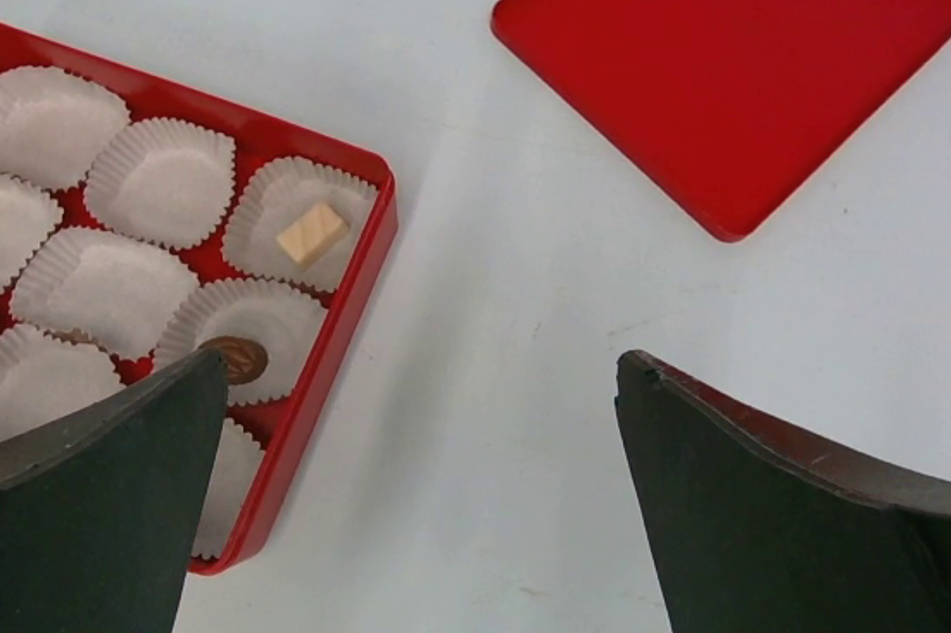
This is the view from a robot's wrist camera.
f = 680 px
The horizontal offset in the image from the tool tip to the dark round chocolate near 245,356 is 0.087 metres left.
Of the tan cube near 306,240 and the red square lid near 732,23, the manipulator's fingertips sit nearer to the tan cube.
Along where the gripper points, the separation between its tips and the dark round chocolate near 245,356 is 0.103 metres.
